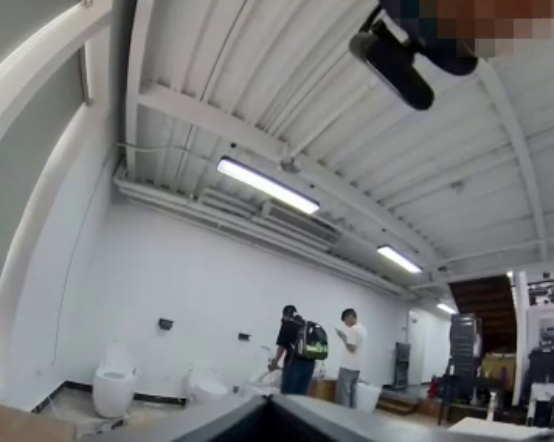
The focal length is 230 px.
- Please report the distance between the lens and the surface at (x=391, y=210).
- 286.2 cm.
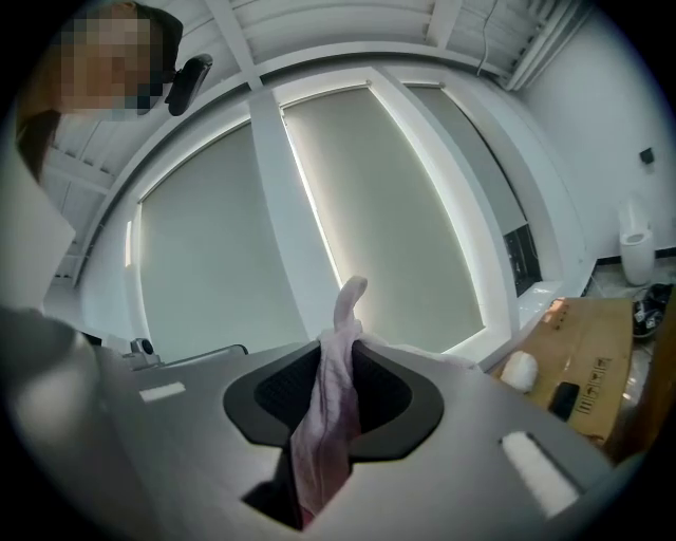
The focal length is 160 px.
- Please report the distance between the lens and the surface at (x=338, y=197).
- 86.1 cm.
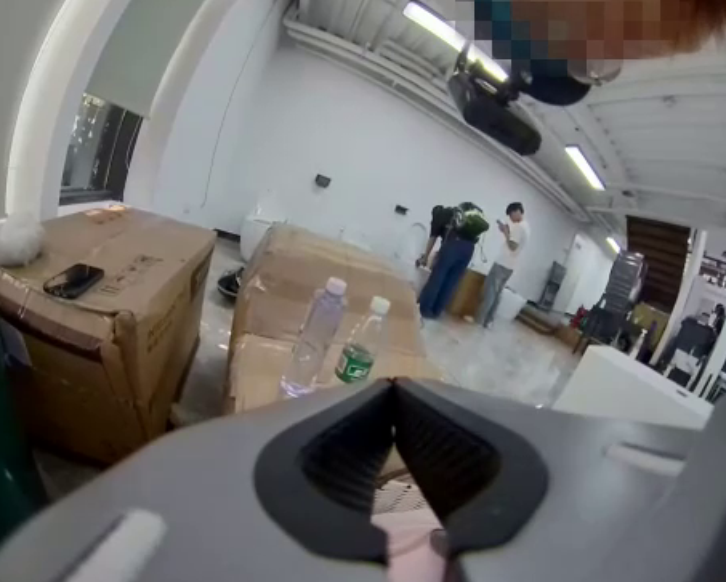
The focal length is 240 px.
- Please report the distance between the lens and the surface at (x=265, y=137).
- 229.9 cm.
